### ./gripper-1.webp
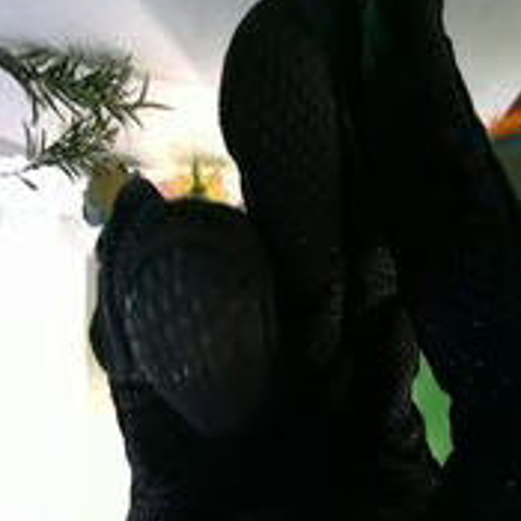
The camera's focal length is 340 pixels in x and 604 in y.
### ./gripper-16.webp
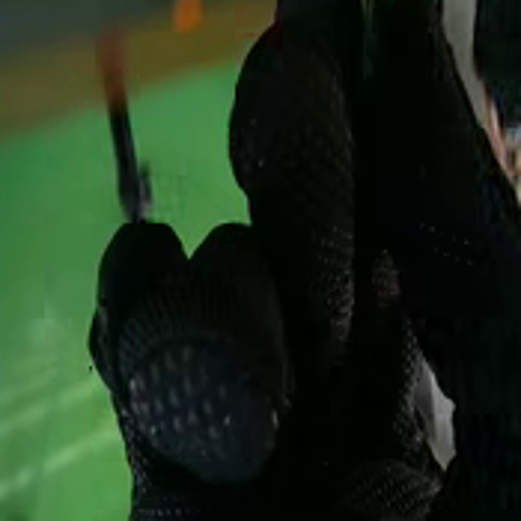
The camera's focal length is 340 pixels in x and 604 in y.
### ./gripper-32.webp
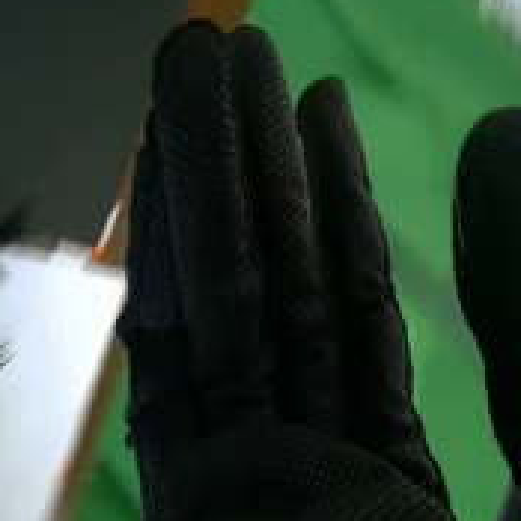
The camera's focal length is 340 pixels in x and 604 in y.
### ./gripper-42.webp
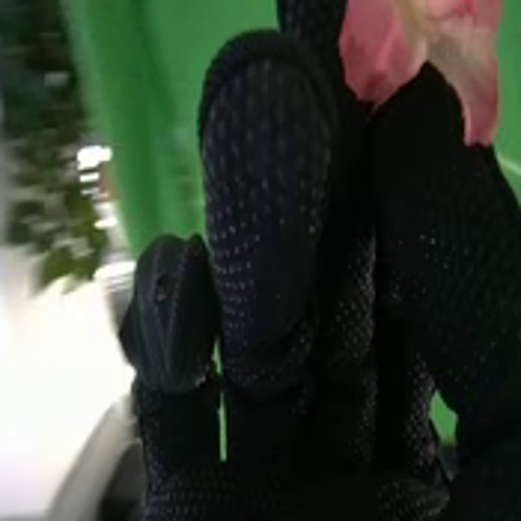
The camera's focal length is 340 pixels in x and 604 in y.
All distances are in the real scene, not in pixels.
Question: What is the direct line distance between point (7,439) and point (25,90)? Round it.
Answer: 1.4 metres.

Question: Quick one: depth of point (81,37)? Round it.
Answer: 1.2 metres.

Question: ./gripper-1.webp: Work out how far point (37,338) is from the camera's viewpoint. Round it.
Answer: 2.9 metres.

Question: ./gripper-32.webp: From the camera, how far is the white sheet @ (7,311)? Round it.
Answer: 0.3 metres.

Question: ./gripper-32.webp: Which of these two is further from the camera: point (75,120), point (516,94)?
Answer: Point (516,94).

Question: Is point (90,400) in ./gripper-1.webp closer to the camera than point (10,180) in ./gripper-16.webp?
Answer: No.

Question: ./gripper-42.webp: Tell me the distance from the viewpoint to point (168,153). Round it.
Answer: 1.3 metres.

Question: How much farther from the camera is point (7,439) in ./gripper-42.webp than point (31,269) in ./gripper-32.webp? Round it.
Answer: 2.3 metres.

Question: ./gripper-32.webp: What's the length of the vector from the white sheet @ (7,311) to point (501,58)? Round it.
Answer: 1.7 metres.

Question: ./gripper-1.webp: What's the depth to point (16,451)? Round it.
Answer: 2.9 metres.

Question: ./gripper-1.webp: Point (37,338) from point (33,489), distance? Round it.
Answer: 0.7 metres.

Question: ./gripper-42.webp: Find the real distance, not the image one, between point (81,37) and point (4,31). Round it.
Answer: 1.7 metres.

